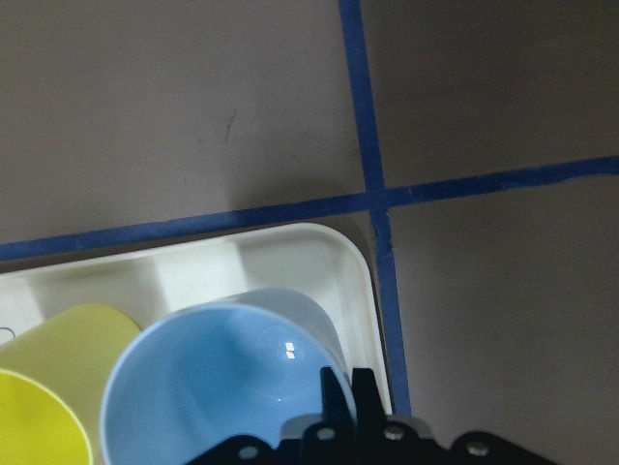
The distance from the camera to the spot at [51, 214] is 24.9 cm.
The Euclidean distance from the spot at [90, 235] to the spot at [369, 281] measures 15.8 cm.
Between the spot at [191, 434] and the spot at [369, 281], the one closer to the camera is the spot at [191, 434].
Comparing the spot at [413, 18] with the spot at [135, 226], the object at greater depth is the spot at [135, 226].
The camera sees the spot at [90, 235] at a depth of 25.2 cm.
Relative to the camera, the spot at [232, 290] sits at a depth of 25.4 cm.
